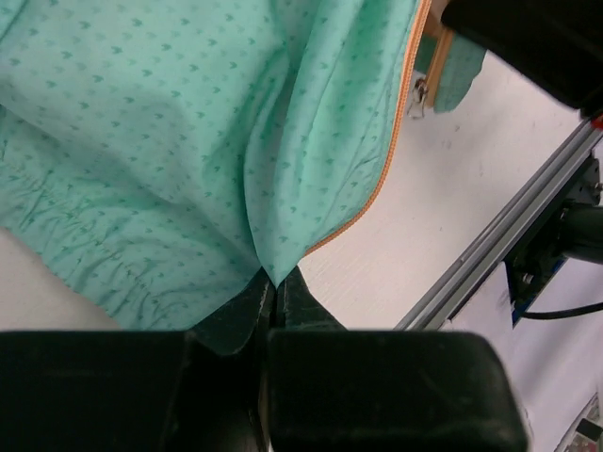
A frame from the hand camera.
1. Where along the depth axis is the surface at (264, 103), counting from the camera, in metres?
roughly 0.142 m
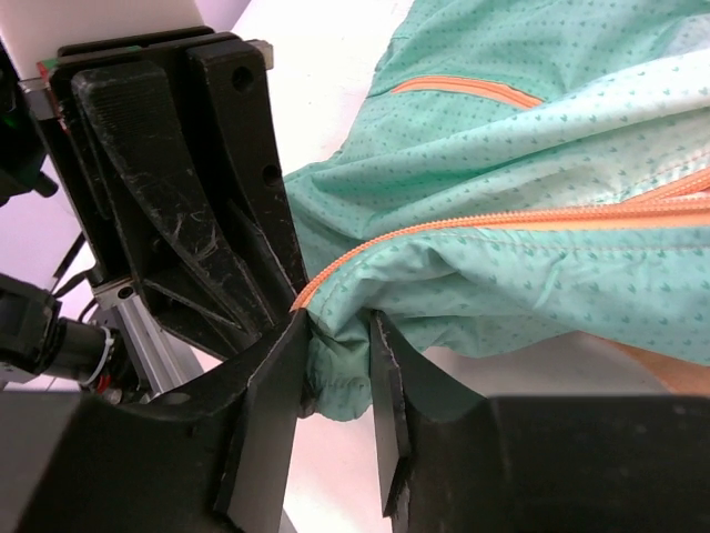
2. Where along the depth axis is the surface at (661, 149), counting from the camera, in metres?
roughly 0.149 m
